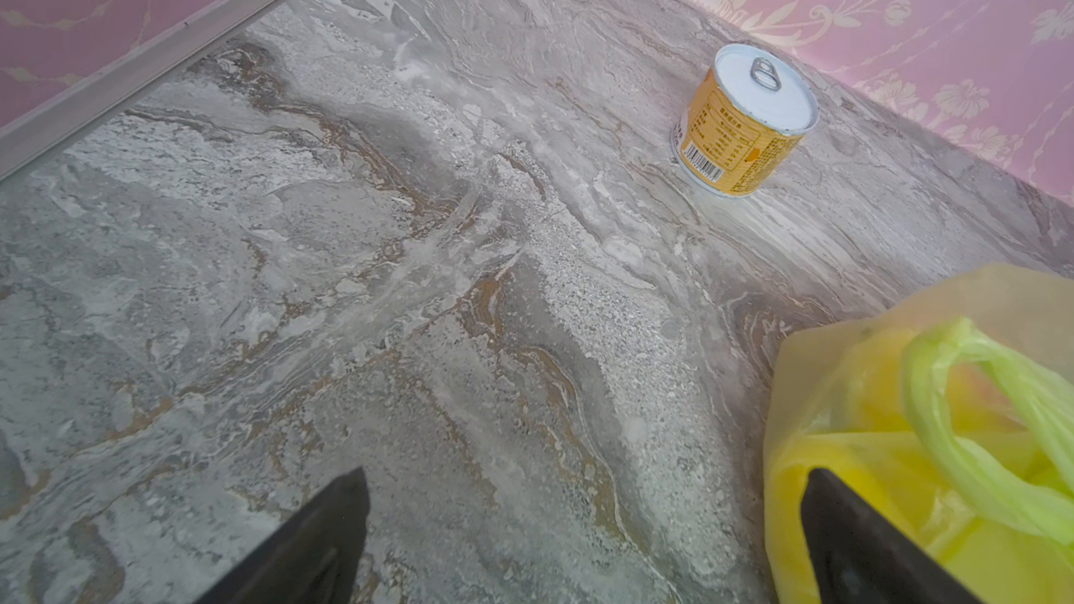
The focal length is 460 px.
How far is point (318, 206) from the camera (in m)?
0.221
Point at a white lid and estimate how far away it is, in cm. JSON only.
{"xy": [764, 84], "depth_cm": 29.1}
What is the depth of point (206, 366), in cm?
17.4
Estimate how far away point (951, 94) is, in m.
0.478
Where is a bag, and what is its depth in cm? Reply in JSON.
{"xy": [1026, 412], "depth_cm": 11.1}
